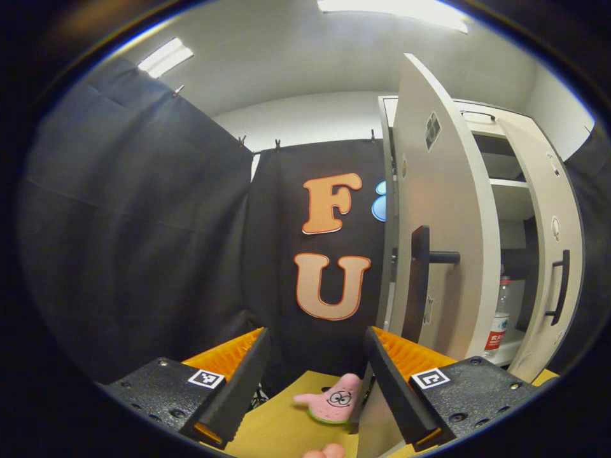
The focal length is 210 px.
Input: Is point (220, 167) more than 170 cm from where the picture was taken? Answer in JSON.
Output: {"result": false}
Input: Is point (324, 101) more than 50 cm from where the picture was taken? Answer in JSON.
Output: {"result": true}
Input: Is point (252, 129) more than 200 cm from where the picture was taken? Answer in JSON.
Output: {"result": false}
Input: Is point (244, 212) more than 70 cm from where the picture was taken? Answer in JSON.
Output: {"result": true}
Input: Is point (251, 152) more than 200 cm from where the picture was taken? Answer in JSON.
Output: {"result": false}
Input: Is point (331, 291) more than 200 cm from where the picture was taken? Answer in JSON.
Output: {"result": false}
